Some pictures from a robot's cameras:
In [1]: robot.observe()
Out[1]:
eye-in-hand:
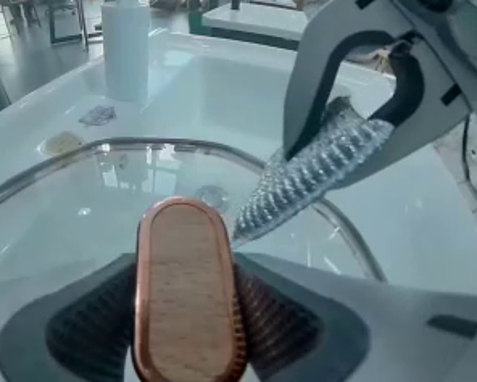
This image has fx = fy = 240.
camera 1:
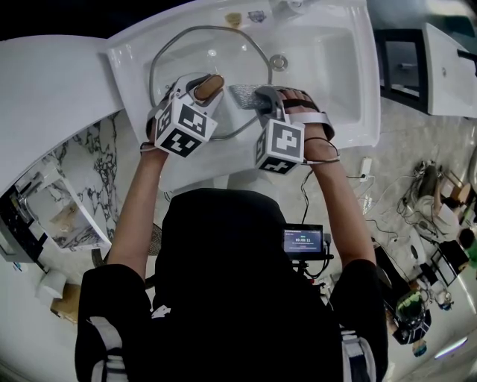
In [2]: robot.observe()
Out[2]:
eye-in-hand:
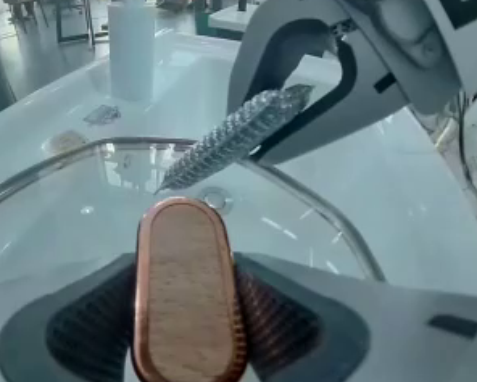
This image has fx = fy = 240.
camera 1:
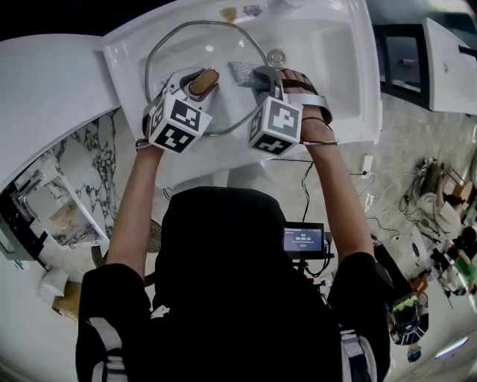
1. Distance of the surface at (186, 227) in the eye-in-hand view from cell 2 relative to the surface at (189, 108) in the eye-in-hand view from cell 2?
About 21.8 cm.
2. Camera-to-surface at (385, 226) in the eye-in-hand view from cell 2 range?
Somewhere near 22.5 cm.
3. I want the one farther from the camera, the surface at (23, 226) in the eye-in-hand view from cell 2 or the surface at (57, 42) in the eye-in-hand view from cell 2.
My answer is the surface at (57, 42) in the eye-in-hand view from cell 2.
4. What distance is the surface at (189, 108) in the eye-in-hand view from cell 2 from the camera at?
It's roughly 28.8 cm from the lens.
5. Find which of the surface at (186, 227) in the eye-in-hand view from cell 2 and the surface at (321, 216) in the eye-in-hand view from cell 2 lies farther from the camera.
The surface at (321, 216) in the eye-in-hand view from cell 2.
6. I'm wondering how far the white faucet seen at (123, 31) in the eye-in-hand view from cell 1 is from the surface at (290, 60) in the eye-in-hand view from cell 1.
~35.5 cm
